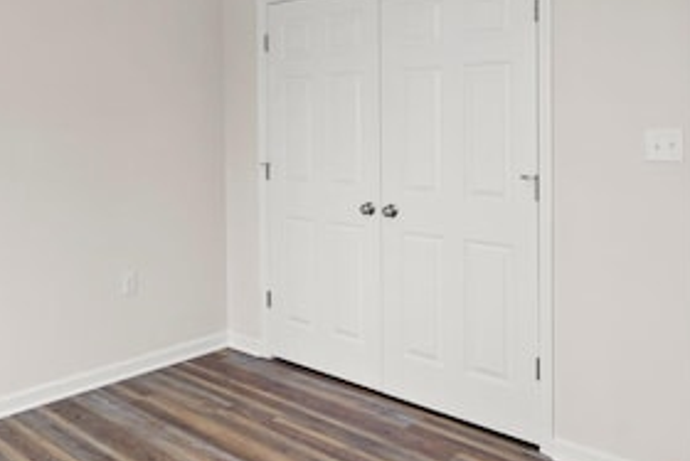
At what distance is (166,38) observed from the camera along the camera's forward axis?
12.4 ft

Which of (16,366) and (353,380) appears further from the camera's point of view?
(353,380)

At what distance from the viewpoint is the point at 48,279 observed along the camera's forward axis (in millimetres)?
3390

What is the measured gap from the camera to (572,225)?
3.10m

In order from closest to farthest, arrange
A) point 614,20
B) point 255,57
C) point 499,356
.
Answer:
point 614,20, point 499,356, point 255,57

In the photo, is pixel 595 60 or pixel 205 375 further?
pixel 205 375

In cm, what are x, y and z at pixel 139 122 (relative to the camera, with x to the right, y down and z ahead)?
(-111, -58, 371)

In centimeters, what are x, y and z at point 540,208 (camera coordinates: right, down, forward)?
(77, -11, 317)

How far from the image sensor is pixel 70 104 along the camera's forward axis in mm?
3346

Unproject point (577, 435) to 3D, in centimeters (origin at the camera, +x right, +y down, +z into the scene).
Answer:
(87, 77, 320)

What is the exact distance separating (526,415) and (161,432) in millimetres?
1546

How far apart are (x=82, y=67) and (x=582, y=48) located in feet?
7.46

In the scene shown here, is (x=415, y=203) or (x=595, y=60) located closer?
(x=595, y=60)

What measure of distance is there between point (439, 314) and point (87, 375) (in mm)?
1770

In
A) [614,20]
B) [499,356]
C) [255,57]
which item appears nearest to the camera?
[614,20]

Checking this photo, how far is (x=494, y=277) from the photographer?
11.0 feet

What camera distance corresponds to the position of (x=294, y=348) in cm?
415

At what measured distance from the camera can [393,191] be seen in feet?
11.9

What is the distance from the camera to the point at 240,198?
13.9ft

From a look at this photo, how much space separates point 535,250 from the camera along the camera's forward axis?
10.5ft

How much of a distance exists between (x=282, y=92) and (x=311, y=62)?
0.26 meters

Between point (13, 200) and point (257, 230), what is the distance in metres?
1.46

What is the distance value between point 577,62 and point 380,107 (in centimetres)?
95
